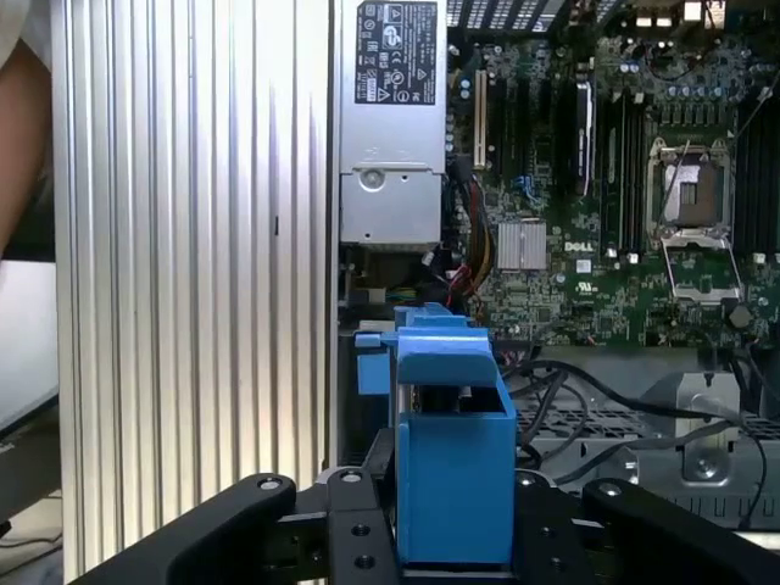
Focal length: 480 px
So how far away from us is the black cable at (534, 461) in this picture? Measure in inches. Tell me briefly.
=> Roughly 14.4 inches from the viewpoint.
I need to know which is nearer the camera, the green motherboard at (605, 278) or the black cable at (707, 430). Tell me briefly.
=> It's the black cable.
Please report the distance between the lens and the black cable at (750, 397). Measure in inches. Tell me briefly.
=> Close to 17.7 inches.
